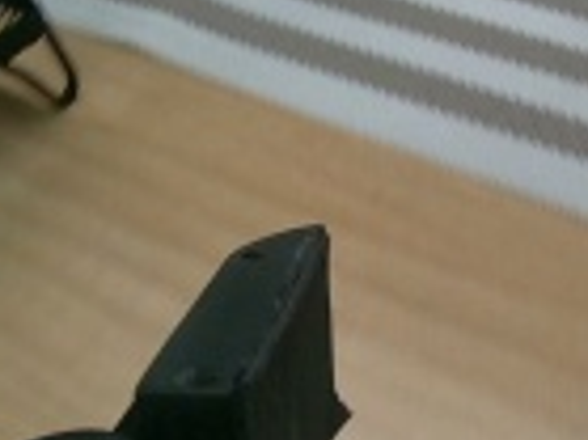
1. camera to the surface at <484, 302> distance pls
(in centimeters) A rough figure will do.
Maybe 18 centimeters.
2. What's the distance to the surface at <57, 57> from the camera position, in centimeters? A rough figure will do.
24 centimeters.
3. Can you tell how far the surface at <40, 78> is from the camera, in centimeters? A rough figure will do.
26 centimeters from the camera.
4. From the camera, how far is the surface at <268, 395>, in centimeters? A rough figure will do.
8 centimeters, roughly.
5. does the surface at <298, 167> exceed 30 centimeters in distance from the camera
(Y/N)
N
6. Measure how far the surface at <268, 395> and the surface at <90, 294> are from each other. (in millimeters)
The distance is about 135 millimeters.
